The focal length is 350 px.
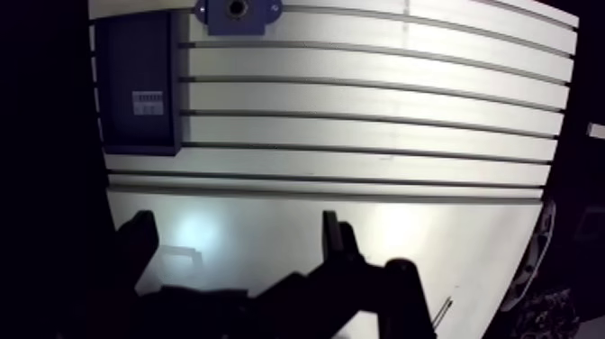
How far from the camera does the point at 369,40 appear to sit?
1.441 feet

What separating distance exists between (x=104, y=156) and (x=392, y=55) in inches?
18.81

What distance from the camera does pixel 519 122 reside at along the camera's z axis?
1.588 feet

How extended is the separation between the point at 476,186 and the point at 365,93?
0.26 metres

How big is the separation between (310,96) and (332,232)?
1.183ft

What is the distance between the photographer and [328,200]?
1.753 ft

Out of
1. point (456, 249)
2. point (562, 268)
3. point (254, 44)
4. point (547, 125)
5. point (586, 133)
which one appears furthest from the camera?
point (562, 268)

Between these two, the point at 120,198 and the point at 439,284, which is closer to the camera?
the point at 120,198

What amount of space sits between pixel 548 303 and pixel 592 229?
62.5cm

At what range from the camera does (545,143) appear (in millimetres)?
499

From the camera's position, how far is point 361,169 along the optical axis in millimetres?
522

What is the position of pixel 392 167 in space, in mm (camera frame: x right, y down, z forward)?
(145, -18, 520)

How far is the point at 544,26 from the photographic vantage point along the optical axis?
41.2 centimetres

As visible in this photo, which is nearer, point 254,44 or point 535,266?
point 254,44

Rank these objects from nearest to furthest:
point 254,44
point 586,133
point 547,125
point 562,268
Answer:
point 254,44 → point 547,125 → point 586,133 → point 562,268

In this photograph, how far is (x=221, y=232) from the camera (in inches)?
22.02

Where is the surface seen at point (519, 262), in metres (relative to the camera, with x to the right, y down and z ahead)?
(0.465, 0.176, 0.602)

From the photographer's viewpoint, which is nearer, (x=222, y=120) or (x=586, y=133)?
(x=222, y=120)

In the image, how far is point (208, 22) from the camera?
0.41 meters

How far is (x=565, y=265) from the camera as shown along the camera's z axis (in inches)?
74.37

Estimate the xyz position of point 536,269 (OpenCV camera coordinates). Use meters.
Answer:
(0.499, 0.189, 0.583)

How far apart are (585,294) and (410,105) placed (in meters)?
2.94

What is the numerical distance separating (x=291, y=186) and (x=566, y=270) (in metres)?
2.50
